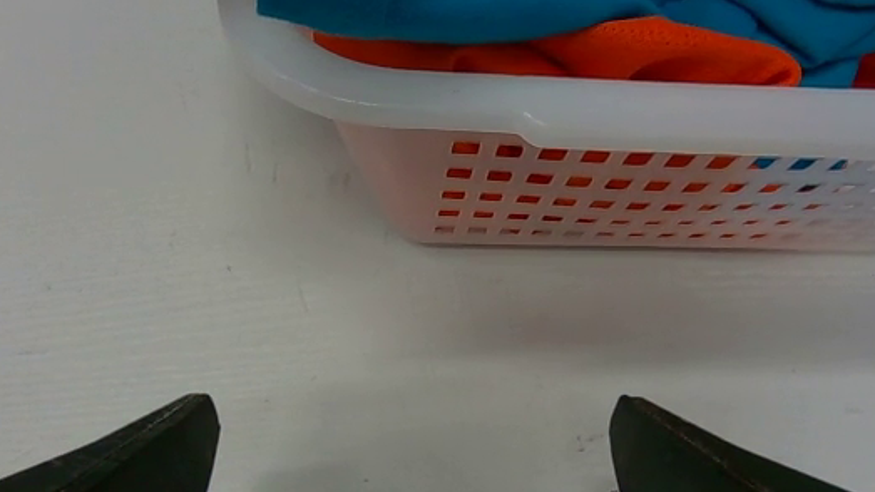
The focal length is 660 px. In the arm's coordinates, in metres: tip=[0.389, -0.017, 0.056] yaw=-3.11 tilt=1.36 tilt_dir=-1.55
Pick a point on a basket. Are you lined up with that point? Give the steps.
Basket: pixel (501, 161)
Spot straight below the gripper: (402, 476)
Offset right in the picture ~ 0.021 m
Offset up in the picture ~ 0.059 m
Picture right, in the arm's axes = (cos(yaw), sin(yaw)) = (cos(-3.11), sin(-3.11)) = (-1.000, -0.032)
Picture up, in the arm's axes = (-sin(yaw), cos(yaw)) = (0.032, -1.000)
Move = offset right * picture right + offset up * picture up = 0.021 * (-1.000, -0.032) + 0.059 * (0.032, -1.000) = (-0.019, -0.060) m
Goal = tip + move = (0.389, -0.017) + (-0.019, -0.060) = (0.370, -0.077) m
Distance to move = sqrt((-0.019)**2 + (-0.060)**2) = 0.063 m
Lined up (within 0.02 m)? 0.063 >= 0.02, so no
